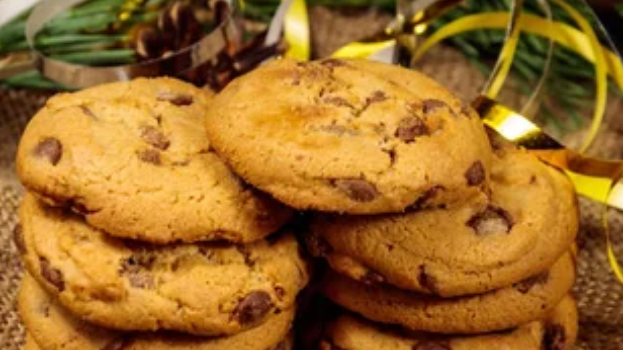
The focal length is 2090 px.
I need the length of the chocolate chip cookie @ (x=158, y=276). (in inches) Answer: ~2.1 in.
How far away does the stack of cookie @ (x=409, y=233) sit from the point where this was shot (inches)? Answer: ~16.0 in.
Camera-to-chocolate chip cookie @ (x=158, y=276) range (inches)? Answer: ~15.8 in.
